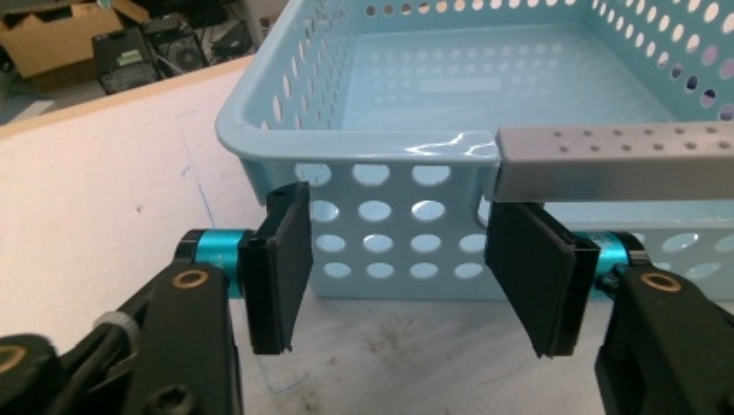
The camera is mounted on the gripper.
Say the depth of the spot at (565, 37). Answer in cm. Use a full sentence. The estimated depth of the spot at (565, 37) from the camera is 30.1 centimetres.
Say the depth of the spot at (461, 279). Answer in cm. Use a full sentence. The estimated depth of the spot at (461, 279) from the camera is 13.3 centimetres.
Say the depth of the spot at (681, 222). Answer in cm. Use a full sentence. The estimated depth of the spot at (681, 222) from the camera is 10.9 centimetres.
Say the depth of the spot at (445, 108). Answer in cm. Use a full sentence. The estimated depth of the spot at (445, 108) from the camera is 24.7 centimetres.
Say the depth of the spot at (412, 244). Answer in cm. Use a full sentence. The estimated depth of the spot at (412, 244) from the camera is 12.1 centimetres.
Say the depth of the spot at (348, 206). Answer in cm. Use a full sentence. The estimated depth of the spot at (348, 206) from the camera is 10.8 centimetres.
